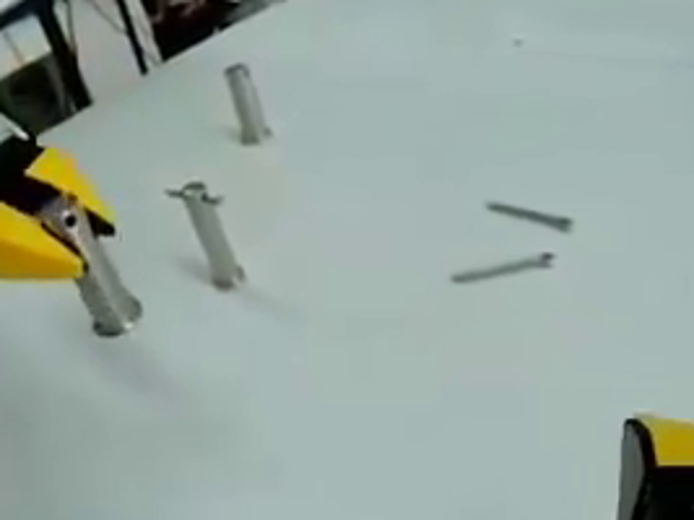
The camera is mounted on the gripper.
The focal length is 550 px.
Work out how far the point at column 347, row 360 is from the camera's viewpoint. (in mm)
249
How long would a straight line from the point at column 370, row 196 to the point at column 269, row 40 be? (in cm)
44.5
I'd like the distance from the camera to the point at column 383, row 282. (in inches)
11.2
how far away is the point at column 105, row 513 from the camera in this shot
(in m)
0.200
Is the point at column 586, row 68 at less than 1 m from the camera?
yes
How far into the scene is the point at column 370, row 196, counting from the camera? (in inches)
13.8
